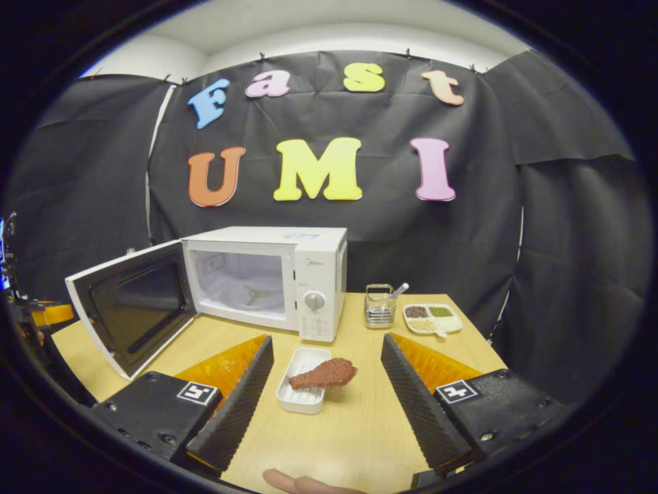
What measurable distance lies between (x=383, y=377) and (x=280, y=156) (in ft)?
2.905

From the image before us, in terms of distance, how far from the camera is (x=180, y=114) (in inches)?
28.05

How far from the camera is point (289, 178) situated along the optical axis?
0.817 metres

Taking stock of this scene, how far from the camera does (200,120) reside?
30.00 inches

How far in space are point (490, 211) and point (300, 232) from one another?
2.479 feet

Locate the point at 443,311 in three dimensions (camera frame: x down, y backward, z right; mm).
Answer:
(201, -535, 323)

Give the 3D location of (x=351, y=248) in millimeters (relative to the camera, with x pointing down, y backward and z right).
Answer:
(7, -814, 83)

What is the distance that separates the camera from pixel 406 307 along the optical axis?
1.900 ft

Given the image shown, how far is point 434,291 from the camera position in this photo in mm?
785

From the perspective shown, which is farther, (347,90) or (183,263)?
(347,90)

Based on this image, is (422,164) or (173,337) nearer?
(173,337)

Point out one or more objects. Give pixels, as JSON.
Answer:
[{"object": "white microwave oven", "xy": [265, 280]}]

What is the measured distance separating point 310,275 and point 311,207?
0.480 m

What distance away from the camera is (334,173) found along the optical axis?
2.607 ft

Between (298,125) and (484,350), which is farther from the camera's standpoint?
(298,125)

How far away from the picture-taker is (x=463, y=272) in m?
0.757

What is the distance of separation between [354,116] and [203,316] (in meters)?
0.963

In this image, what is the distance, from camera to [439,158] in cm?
72.1
